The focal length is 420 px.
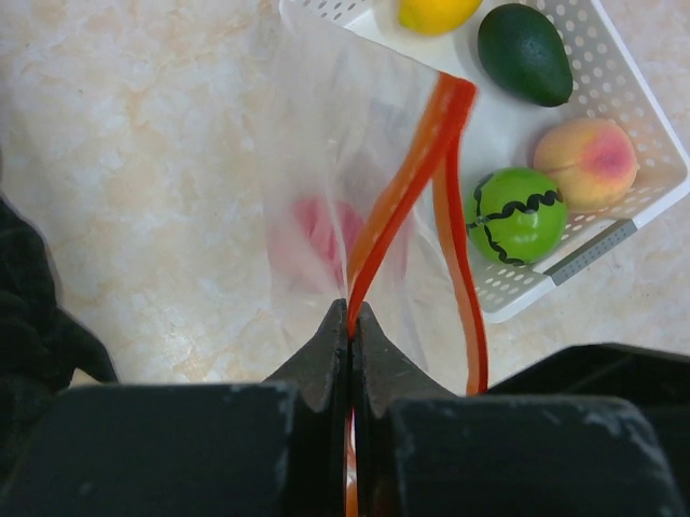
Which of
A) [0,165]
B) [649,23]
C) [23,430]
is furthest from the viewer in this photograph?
[649,23]

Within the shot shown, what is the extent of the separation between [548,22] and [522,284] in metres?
0.22

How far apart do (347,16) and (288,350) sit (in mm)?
309

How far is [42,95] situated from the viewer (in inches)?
14.68

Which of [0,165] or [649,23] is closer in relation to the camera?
[0,165]

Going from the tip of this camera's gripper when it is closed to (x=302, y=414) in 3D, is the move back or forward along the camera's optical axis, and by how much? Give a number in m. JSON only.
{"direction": "back", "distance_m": 0.109}

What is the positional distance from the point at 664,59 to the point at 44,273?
61.2cm

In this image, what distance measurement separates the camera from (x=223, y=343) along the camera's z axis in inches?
15.68

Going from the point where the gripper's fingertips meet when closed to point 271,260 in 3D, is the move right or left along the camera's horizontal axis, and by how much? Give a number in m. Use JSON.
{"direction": "left", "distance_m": 0.075}

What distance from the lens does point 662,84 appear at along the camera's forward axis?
406mm

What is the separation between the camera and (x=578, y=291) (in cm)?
41.6

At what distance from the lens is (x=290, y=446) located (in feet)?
0.12

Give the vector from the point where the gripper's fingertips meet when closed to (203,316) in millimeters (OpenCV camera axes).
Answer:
(-140, 34, 246)

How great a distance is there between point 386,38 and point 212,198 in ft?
0.71

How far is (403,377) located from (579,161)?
32.5 centimetres

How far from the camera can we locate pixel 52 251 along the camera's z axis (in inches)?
15.06

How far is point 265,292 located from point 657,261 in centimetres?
39.0

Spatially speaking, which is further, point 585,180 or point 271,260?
point 271,260

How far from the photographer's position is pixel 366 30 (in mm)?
384

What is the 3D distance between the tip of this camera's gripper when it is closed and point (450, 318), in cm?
27.1

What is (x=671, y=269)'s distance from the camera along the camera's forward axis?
0.42 metres

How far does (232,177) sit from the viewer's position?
1.274 feet

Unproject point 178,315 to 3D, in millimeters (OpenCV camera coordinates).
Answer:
(-162, 52, 394)

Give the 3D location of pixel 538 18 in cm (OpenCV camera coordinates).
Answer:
(15.4, -19.7, 34.0)

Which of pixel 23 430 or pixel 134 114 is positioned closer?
pixel 23 430

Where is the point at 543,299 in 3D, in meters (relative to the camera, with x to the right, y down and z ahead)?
(0.191, 0.040, 0.414)

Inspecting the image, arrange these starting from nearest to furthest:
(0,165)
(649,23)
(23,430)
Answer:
1. (23,430)
2. (0,165)
3. (649,23)
